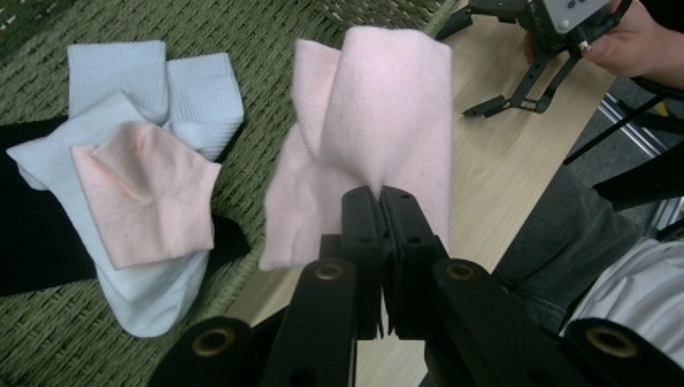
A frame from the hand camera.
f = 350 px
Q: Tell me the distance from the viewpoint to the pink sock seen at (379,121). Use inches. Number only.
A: 5.0
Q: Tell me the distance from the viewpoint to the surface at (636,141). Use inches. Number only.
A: 50.7
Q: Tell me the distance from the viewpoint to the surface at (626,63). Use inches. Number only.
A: 11.9
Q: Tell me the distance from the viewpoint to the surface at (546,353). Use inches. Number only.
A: 2.0
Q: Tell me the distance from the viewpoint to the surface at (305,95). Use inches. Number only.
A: 5.8
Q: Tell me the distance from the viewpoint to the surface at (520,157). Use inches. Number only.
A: 14.3
